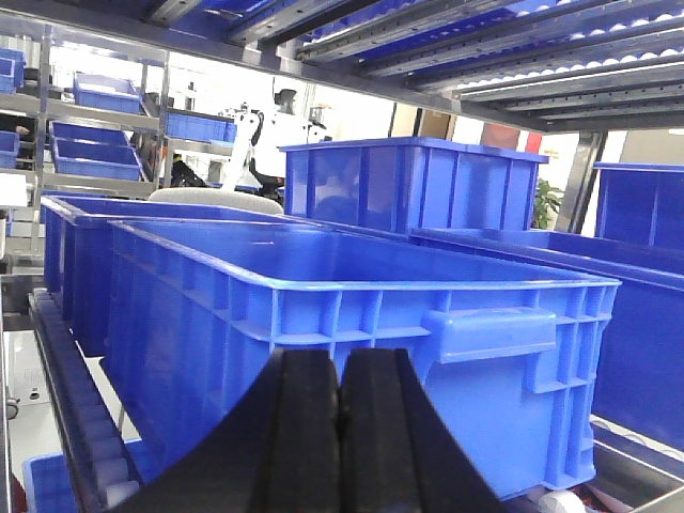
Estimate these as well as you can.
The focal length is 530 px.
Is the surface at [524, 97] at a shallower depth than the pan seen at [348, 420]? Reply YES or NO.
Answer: Not in the image.
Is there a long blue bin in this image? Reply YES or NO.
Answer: YES.
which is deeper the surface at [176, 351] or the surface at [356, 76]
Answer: The surface at [356, 76].
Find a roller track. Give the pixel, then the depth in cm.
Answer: [76, 406], 51.6 cm
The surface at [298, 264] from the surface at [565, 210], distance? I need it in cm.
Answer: Approx. 103.9 cm.
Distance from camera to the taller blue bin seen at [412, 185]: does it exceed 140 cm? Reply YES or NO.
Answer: NO.
